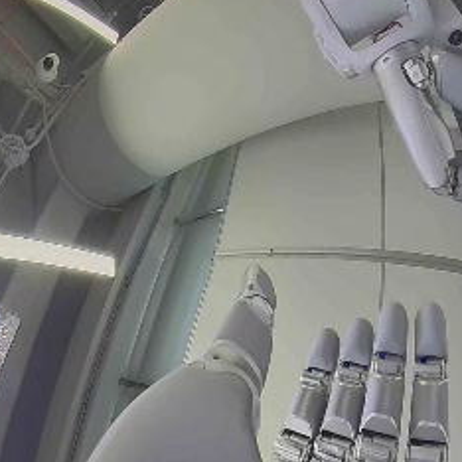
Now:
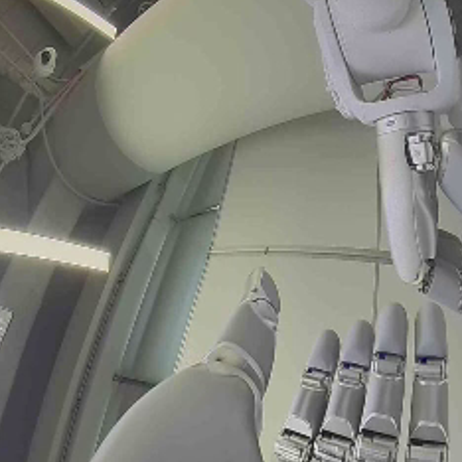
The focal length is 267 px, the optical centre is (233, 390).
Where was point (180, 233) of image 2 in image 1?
[184, 237]
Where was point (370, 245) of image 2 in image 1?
[375, 246]
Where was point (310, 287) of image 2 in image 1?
[316, 288]
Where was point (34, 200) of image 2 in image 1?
[39, 206]
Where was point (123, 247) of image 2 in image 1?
[127, 252]
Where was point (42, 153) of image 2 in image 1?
[46, 158]
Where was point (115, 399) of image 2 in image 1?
[121, 403]
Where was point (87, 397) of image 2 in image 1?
[94, 402]
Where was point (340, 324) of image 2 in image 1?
[340, 323]
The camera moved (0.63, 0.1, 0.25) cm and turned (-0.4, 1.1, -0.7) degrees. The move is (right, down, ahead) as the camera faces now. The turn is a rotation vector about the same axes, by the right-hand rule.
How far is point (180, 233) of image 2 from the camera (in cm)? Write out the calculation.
Match in image 1: (184, 237)
Lens distortion: too large to triangulate
Depth ≈ 201.1 cm
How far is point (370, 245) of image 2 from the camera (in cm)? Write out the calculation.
Match in image 1: (375, 246)
Lens distortion: too large to triangulate
Depth ≈ 101.9 cm
